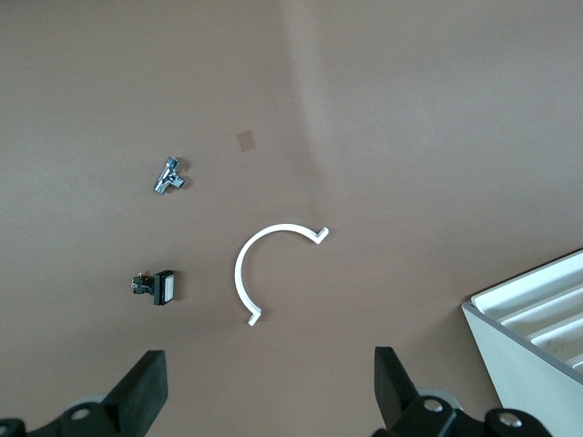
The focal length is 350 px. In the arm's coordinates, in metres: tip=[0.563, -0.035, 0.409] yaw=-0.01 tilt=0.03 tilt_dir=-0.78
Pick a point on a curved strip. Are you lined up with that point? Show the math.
Curved strip: at (294, 228)
Going straight down, the gripper lands at: (282, 232)
Gap right in the picture ≈ 0.020 m
Gap up in the picture ≈ 0.008 m
Picture right, in the arm's axes = (cos(yaw), sin(yaw)) = (cos(-0.01), sin(-0.01)) = (1.000, -0.010)
Picture up, in the arm's axes = (-sin(yaw), cos(yaw)) = (0.010, 1.000)
Move = gap right × picture right + gap up × picture up = 0.020 × (1.000, -0.010) + 0.008 × (0.010, 1.000) = (0.020, 0.008) m
Target = tip + move = (0.563, -0.035) + (0.020, 0.008) = (0.583, -0.027) m
Distance to move = √(0.020² + 0.008²) = 0.022 m
Lined up (within 0.02 m)? 0.022 ≥ 0.02, so no
